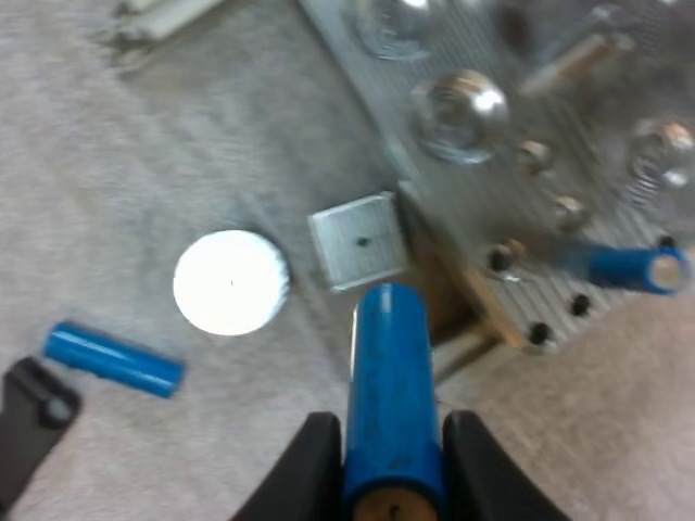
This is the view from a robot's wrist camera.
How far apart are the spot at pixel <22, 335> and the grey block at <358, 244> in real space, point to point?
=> 17.3cm
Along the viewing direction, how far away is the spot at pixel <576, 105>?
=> 29.1cm
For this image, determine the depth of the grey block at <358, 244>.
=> 31.3cm
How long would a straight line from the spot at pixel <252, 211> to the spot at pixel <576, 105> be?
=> 16.1cm
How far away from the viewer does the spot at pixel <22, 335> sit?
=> 32.9cm
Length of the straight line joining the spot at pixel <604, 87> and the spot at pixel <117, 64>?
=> 22.9cm
